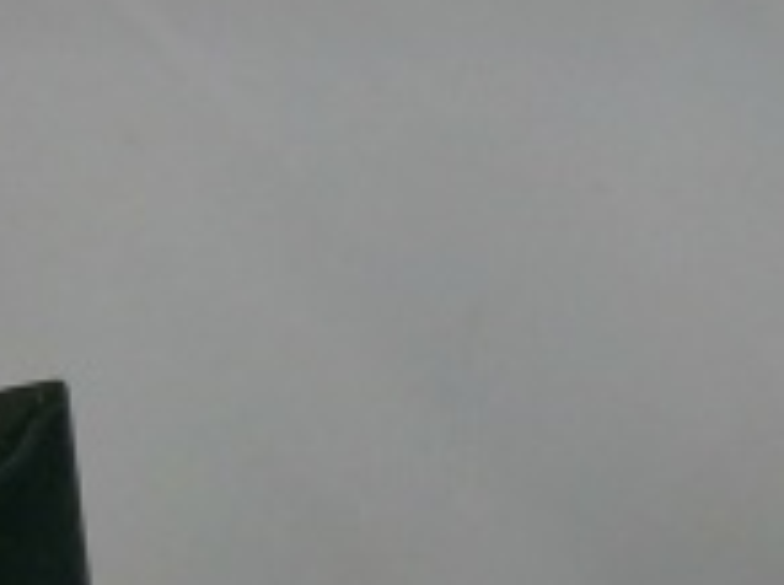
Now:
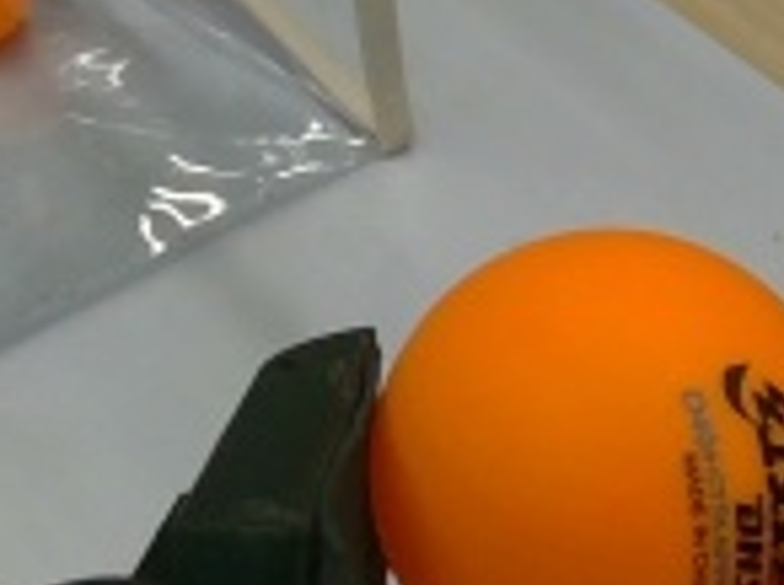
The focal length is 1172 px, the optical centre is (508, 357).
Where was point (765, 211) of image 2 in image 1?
out of view
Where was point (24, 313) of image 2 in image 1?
out of view
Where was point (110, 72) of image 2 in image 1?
out of view
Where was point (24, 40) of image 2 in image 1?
out of view
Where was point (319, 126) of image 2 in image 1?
out of view
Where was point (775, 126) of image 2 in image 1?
out of view
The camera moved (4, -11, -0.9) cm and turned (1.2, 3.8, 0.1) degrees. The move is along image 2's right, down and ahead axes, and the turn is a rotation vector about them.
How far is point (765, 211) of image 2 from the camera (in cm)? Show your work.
Match in image 1: out of view, so can't triangulate
Depth ≈ 33.1 cm
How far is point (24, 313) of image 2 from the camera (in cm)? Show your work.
Match in image 1: out of view, so can't triangulate
Depth ≈ 29.0 cm
